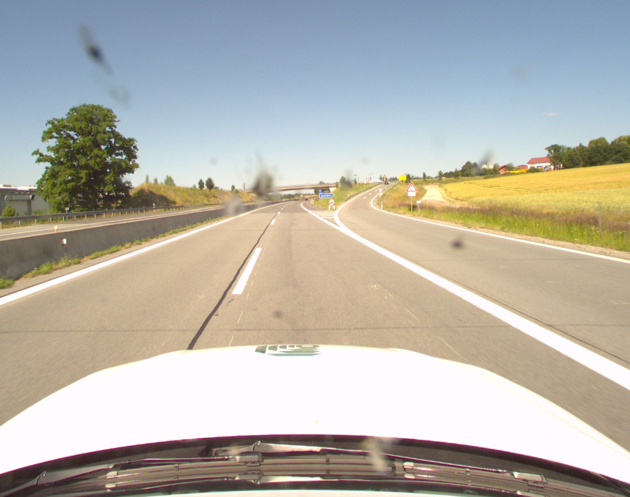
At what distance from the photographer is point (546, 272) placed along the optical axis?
8.24 metres

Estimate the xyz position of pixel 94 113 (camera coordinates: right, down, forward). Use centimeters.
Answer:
(-3383, -2015, 5497)

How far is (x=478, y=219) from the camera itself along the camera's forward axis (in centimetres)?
2417

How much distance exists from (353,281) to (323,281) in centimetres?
55

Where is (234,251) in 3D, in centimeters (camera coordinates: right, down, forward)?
(-238, 8, 1135)

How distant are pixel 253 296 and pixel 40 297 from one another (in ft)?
11.3

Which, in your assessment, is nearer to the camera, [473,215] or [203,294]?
[203,294]

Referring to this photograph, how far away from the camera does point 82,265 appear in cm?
911

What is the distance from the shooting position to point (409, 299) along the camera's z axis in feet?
20.0

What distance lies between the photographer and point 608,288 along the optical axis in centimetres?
689

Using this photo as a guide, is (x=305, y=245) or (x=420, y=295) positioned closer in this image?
(x=420, y=295)

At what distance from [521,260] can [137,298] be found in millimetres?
8472

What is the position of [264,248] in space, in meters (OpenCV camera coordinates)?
(-1.59, -0.01, 11.98)

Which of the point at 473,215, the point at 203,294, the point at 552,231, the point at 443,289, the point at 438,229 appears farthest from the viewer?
the point at 473,215

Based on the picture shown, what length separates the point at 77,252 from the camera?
9973 mm

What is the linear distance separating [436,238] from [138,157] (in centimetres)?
6237

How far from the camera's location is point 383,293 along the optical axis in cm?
648

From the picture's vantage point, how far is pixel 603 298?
6.26 metres

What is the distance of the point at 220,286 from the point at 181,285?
73 cm

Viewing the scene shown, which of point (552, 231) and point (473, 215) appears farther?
point (473, 215)

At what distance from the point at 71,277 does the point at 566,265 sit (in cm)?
1030

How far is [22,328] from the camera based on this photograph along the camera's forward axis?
15.2 ft

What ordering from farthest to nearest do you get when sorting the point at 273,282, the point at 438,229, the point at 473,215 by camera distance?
the point at 473,215
the point at 438,229
the point at 273,282
